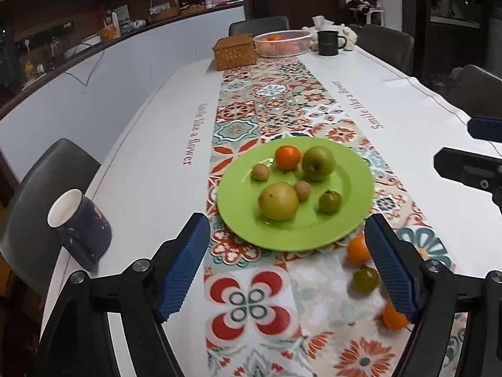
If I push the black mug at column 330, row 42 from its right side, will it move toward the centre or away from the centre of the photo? toward the centre
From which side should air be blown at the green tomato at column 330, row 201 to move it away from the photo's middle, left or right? left
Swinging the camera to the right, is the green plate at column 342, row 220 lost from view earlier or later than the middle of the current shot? later
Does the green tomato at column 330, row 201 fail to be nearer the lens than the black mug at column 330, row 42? no
